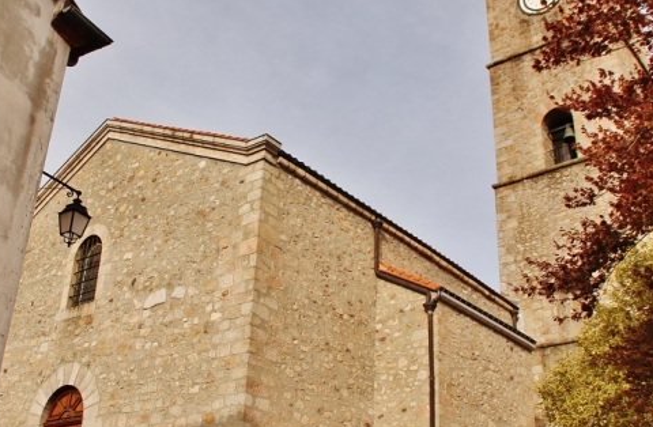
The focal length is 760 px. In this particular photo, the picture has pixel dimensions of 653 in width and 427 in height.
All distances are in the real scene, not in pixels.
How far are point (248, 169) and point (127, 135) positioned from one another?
11.3 ft

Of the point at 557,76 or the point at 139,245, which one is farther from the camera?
the point at 557,76

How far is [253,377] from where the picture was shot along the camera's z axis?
10.2 metres

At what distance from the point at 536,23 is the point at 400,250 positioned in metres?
10.6

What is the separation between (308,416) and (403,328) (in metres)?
2.51

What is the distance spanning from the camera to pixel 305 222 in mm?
12134

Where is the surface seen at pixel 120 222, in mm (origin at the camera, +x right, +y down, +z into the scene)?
(-3676, 157, 13318)

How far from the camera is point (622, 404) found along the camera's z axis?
35.6 ft

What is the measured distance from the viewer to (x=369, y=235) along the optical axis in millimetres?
13663

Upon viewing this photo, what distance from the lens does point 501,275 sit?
1945 cm

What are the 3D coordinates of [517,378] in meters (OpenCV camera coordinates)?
(3.65, 3.17, 14.66)

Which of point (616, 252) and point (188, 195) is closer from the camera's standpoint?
point (616, 252)

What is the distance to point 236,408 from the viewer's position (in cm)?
995

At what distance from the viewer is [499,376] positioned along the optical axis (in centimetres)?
1396

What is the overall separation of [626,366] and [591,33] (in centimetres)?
405

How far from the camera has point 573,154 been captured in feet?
67.1

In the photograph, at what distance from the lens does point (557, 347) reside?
53.5ft

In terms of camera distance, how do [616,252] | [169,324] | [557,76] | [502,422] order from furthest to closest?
[557,76] > [502,422] > [169,324] > [616,252]

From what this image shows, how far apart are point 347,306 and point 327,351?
1029mm

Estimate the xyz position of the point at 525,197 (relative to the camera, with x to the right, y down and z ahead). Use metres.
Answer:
(5.12, -0.40, 19.90)

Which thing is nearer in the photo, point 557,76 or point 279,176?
point 279,176

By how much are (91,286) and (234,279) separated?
3.75 meters

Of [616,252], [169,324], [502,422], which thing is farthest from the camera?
[502,422]
